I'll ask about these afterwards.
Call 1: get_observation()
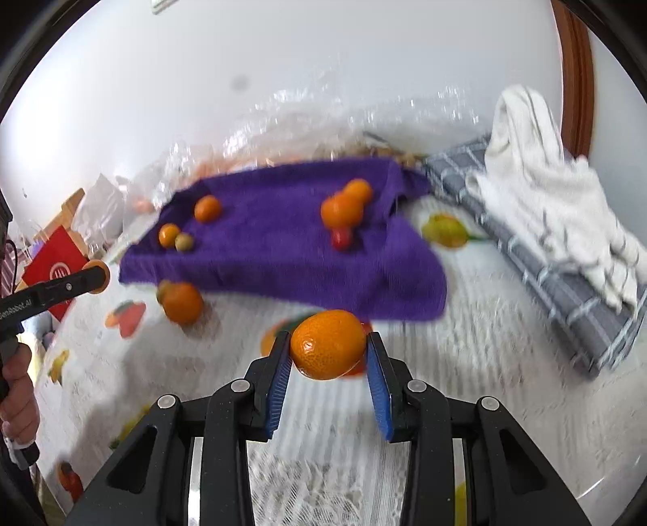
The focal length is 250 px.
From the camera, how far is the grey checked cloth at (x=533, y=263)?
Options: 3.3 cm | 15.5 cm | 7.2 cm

15.5 cm

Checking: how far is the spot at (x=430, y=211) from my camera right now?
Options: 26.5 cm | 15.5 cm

26.5 cm

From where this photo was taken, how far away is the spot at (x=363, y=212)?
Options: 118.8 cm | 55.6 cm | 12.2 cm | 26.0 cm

26.0 cm

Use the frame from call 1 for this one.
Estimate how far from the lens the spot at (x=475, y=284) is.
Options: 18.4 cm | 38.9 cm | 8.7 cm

18.4 cm

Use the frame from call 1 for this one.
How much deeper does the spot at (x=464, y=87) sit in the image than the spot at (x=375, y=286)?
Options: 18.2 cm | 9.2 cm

9.2 cm

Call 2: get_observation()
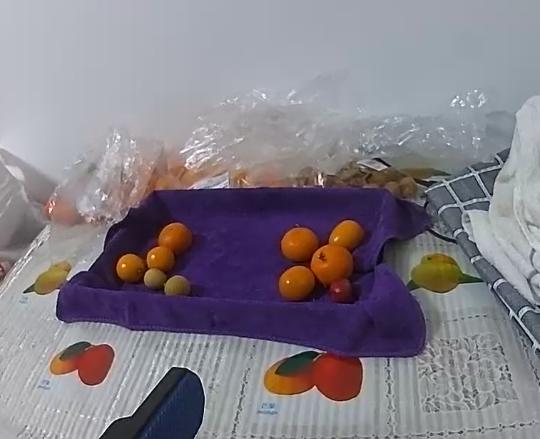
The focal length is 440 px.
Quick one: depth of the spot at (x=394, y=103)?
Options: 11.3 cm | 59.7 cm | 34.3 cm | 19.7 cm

59.7 cm

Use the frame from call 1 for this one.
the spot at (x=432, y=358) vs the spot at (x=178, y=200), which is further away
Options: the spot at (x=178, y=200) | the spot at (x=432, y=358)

the spot at (x=178, y=200)

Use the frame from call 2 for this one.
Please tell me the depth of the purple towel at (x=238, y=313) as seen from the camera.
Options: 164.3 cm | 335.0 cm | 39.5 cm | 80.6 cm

39.5 cm

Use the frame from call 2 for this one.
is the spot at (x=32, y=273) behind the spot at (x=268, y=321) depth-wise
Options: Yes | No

Yes

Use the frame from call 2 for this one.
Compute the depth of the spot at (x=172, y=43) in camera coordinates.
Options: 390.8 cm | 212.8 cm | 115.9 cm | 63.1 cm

63.1 cm

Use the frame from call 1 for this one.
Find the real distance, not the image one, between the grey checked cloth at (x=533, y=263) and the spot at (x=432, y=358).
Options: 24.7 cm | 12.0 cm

12.0 cm

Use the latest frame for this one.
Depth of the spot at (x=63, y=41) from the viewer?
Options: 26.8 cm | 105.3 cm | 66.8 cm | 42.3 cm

66.8 cm

